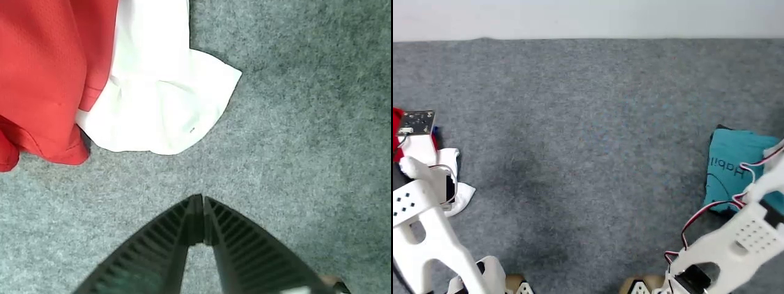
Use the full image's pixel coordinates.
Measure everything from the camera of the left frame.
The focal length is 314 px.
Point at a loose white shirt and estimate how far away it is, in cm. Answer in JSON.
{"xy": [157, 86], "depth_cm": 20.1}
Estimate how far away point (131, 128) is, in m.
0.201
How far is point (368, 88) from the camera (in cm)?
21.1
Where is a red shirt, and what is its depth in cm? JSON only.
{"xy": [49, 58], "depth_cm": 15.2}
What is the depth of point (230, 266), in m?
0.091
